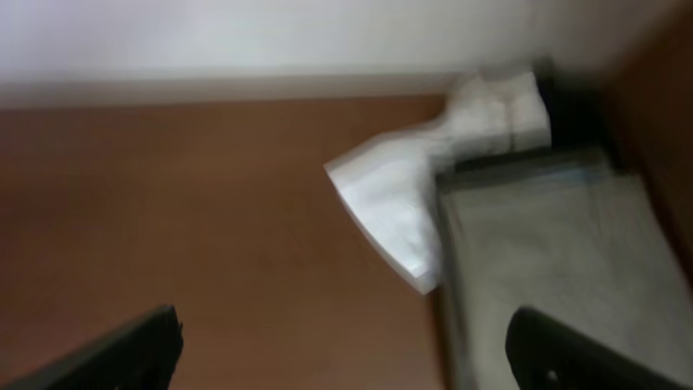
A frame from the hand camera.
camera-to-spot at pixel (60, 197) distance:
42.0 cm
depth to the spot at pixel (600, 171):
42.2 cm
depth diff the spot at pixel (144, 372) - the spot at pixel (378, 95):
-45.0 cm
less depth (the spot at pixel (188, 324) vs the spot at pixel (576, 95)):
the spot at pixel (188, 324)
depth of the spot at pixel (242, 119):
48.9 cm
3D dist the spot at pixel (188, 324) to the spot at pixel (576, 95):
63.2 cm
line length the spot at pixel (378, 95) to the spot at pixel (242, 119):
20.3 cm
